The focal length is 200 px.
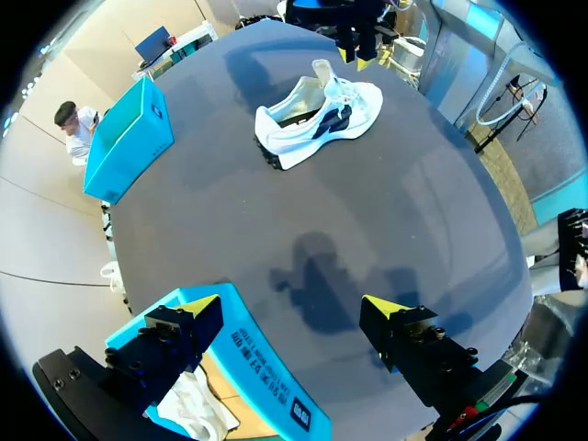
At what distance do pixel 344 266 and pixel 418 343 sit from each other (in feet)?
0.847

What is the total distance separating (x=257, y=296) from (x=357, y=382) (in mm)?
253

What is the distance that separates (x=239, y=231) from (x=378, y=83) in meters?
0.510

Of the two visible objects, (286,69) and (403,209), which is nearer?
(403,209)

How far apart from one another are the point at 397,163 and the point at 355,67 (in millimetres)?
341

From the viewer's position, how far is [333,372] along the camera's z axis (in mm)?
266

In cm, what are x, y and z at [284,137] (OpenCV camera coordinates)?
(-1.3, -13.7, 28.4)

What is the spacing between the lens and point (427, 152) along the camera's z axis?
32.2 cm

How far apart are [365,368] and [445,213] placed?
328 millimetres

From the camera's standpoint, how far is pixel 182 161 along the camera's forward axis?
1.338ft

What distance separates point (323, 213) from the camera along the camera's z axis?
329 millimetres

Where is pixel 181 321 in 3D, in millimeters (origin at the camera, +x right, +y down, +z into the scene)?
(-47, 41, 65)

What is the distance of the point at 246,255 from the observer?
333mm

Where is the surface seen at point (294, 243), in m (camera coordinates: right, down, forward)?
(0.003, 0.031, 0.326)

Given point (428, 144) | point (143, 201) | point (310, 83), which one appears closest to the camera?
point (310, 83)

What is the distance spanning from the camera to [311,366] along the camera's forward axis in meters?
0.275

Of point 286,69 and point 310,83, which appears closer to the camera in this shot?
point 310,83

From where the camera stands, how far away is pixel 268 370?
232mm

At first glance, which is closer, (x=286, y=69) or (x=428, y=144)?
(x=428, y=144)

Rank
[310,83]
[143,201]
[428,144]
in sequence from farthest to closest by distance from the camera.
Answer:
[143,201]
[428,144]
[310,83]

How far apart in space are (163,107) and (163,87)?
257mm

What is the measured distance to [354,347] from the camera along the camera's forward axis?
10.73 inches

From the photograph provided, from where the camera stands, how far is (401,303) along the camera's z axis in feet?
0.906
